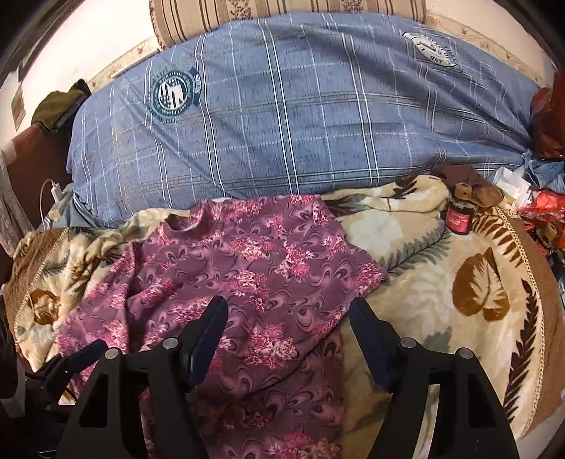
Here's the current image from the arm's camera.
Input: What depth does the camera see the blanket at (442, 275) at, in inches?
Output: 9.2
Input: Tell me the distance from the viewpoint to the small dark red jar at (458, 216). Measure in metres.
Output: 0.294
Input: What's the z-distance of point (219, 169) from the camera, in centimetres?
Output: 41.6
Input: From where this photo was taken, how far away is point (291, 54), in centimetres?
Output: 32.3
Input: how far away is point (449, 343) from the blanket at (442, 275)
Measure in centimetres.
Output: 9.7
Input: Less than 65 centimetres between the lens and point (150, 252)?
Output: Yes.
